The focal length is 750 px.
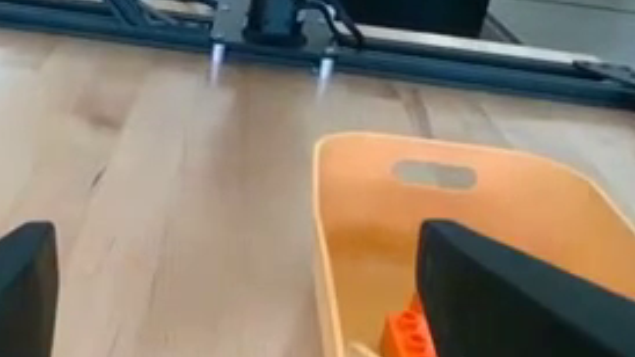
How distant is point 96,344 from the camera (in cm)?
35.1

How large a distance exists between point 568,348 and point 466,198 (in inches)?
14.50

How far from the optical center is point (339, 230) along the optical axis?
1.449ft

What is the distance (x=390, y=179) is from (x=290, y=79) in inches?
12.24

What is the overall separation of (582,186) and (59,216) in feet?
0.952

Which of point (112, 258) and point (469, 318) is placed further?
point (112, 258)

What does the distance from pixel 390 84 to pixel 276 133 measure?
0.632 feet

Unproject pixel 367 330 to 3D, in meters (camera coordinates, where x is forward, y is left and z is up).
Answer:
(0.395, -0.023, -0.076)

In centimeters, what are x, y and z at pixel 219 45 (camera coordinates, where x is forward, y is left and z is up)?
(75.0, 10.1, 13.6)

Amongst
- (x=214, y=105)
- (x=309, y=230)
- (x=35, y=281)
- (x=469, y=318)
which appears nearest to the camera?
(x=35, y=281)

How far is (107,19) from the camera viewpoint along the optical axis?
2.473 feet

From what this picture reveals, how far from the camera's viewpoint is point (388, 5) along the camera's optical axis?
9.327ft

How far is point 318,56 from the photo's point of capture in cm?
76.5

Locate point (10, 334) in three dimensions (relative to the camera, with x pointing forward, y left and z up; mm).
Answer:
(77, 33, -17)

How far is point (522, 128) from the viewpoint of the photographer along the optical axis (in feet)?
2.345

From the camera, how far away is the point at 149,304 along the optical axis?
15.18 inches

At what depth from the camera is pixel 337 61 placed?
77.4 centimetres

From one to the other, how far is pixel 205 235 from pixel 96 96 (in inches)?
8.70

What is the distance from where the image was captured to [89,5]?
2.527 feet

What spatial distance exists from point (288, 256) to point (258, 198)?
69 millimetres

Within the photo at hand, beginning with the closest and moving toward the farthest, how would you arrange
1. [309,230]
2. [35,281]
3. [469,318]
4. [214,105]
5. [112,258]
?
[35,281], [469,318], [112,258], [309,230], [214,105]

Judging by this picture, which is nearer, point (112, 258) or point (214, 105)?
point (112, 258)

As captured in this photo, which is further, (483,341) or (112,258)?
(112,258)
